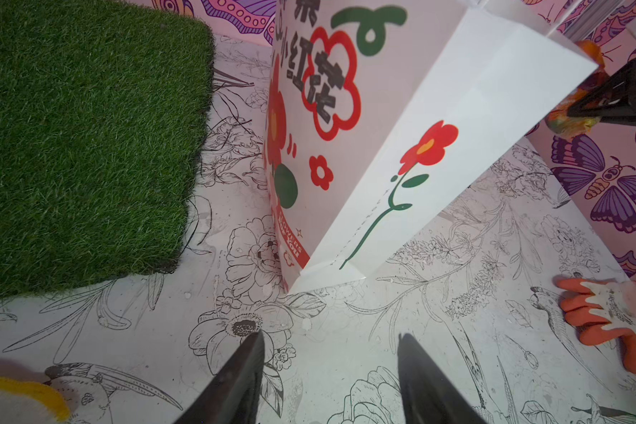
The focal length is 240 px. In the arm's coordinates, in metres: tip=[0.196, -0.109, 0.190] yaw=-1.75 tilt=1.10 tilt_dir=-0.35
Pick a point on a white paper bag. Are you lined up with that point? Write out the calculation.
White paper bag: at (409, 87)
Going straight down, the gripper lands at: (272, 370)
Gap right in the image ≈ 0.011 m
Gap up in the image ≈ 0.078 m
Image right, in the arm's axes = (cos(yaw), sin(yaw)) = (cos(-1.75), sin(-1.75)) = (-0.178, -0.984)
Image up, in the arm's axes = (-sin(yaw), cos(yaw)) = (0.984, -0.178)
Move = gap right * image right + gap up * image up = 0.011 * (-0.178, -0.984) + 0.078 * (0.984, -0.178) = (0.075, -0.025) m
New position = tip + move = (0.196, -0.109) + (0.075, -0.025) = (0.271, -0.134) m
Length of the move = sqrt(0.075^2 + (-0.025)^2) = 0.079 m
Lined up (within 0.02 m)? 0.079 >= 0.02, so no
